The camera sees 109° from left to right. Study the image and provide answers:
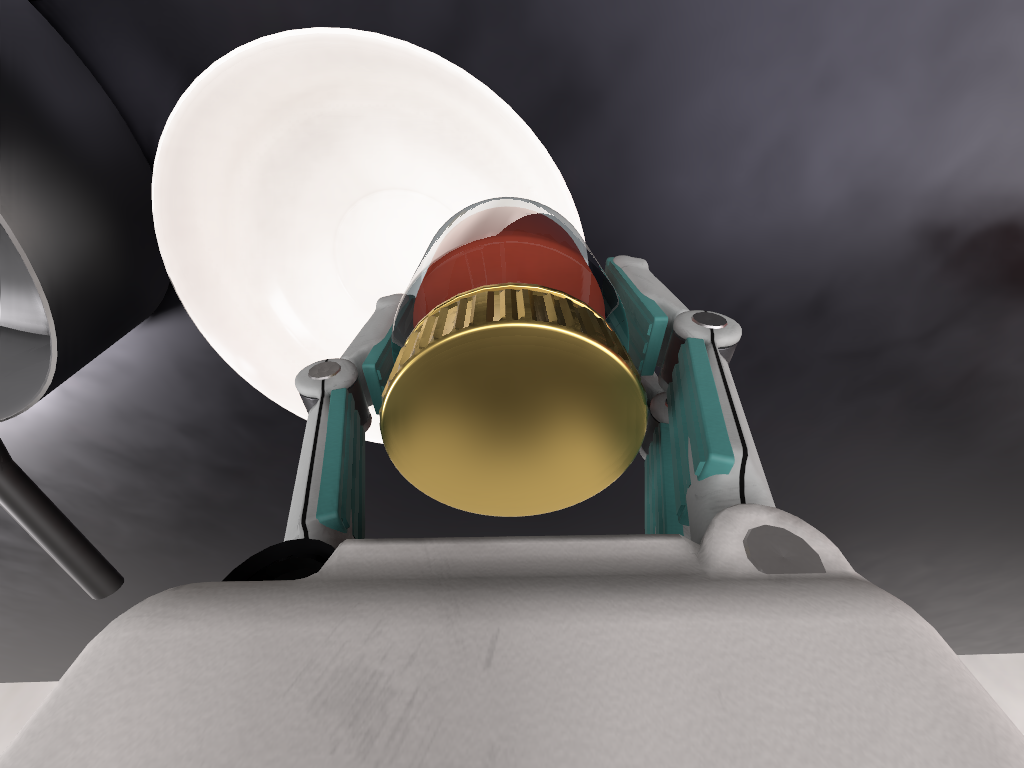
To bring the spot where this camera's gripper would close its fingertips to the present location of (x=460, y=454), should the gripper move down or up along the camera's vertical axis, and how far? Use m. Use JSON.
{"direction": "down", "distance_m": 0.034}

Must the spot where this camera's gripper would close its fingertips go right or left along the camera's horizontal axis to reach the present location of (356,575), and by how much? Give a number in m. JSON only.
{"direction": "left", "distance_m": 0.016}

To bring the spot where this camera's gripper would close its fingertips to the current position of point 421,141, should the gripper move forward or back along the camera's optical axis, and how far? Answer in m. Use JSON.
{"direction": "forward", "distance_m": 0.083}

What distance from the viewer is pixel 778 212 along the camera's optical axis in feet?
0.909

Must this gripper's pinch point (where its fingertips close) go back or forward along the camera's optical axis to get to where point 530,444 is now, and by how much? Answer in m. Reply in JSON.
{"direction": "back", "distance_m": 0.047}

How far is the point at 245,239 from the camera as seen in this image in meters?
0.234

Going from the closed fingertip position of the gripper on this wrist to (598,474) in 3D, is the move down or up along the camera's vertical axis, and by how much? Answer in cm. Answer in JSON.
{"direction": "down", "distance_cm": 3.9}

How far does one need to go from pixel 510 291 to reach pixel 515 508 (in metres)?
0.057

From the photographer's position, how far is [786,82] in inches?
9.11

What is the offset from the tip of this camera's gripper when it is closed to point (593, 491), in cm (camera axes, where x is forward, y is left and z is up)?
(-3.6, -2.2, -4.5)

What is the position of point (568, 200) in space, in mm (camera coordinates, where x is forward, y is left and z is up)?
(185, -29, 93)

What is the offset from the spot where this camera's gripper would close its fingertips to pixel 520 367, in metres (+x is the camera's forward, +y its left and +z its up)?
(-0.059, -0.003, -0.014)

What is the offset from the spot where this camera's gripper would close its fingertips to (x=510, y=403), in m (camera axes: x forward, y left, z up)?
(-0.054, -0.001, -0.021)

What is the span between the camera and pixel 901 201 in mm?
274

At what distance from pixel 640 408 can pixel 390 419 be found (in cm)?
5.3

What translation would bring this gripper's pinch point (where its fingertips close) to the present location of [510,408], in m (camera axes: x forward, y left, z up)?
(-0.053, -0.001, -0.022)

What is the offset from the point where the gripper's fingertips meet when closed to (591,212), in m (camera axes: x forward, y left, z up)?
(0.146, -0.061, 0.111)

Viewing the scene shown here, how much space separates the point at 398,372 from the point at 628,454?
0.055 meters

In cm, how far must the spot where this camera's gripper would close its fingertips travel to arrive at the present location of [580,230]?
9.8

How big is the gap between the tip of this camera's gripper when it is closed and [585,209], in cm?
19.2
